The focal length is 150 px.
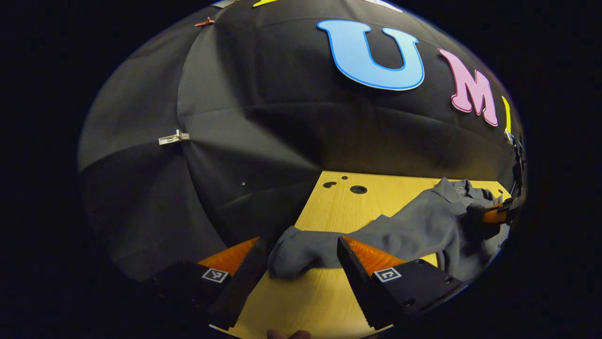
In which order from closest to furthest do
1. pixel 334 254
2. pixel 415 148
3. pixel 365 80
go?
pixel 334 254, pixel 365 80, pixel 415 148

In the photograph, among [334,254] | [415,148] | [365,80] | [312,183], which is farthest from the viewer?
[312,183]

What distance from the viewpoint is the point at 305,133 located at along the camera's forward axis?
1.512ft

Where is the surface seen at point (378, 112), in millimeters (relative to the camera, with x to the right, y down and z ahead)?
(224, -198, 356)

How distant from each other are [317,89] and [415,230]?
47.0cm

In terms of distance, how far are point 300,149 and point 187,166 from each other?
377mm

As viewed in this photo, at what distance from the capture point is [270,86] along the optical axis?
1.230ft

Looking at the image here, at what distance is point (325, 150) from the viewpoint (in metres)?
0.495

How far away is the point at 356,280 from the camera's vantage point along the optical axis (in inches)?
2.83

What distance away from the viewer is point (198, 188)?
401mm

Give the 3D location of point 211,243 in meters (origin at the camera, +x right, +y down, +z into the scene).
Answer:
(-0.306, 0.277, 0.402)

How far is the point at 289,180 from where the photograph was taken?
0.545 metres

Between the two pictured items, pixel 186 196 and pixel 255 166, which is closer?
pixel 186 196

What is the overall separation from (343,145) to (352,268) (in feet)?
1.416

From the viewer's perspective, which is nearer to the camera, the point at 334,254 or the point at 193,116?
the point at 334,254

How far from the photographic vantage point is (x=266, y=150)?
19.13 inches

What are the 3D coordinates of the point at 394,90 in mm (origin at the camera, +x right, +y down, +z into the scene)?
(256, -256, 289)

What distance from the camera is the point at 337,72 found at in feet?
1.029

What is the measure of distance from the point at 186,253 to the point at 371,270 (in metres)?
0.524

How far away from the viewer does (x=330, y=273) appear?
19.3 cm

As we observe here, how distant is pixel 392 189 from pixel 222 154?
56.3cm

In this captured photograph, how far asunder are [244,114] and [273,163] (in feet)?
0.692

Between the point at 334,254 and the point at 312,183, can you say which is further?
the point at 312,183
